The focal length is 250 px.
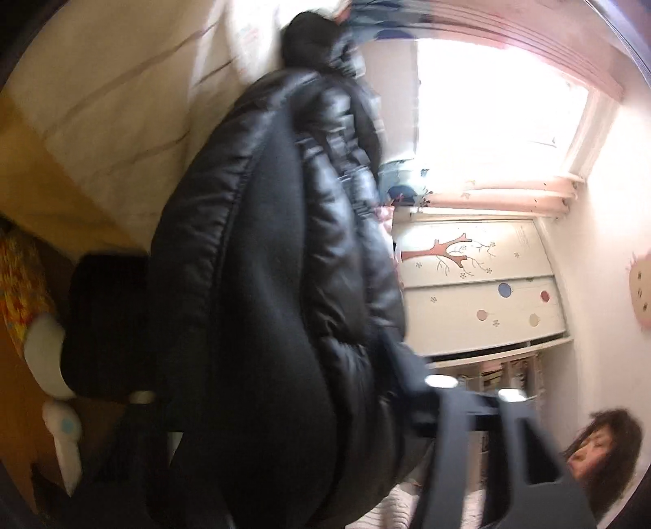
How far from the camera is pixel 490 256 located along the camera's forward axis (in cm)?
183.1

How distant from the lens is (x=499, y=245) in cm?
185.1

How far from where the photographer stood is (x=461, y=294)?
1.762 meters

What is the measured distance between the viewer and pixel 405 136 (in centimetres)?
138.3

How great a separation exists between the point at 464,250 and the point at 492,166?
0.762m

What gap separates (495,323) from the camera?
1.594 metres

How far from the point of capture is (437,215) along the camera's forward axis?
199.6 centimetres

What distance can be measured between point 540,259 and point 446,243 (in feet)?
3.297

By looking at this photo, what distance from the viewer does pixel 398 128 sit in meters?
1.335

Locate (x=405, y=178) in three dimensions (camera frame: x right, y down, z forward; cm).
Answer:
(54.5, -64.6, 158.7)

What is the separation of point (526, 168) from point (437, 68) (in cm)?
104.5

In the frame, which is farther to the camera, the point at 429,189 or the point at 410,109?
the point at 429,189

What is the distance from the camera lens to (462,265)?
6.108 feet

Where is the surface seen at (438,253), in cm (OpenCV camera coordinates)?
(92.8, -15.5, 195.1)

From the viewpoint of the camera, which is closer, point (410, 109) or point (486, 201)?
point (410, 109)

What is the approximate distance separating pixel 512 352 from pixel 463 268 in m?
0.803

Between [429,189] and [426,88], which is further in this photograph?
[429,189]
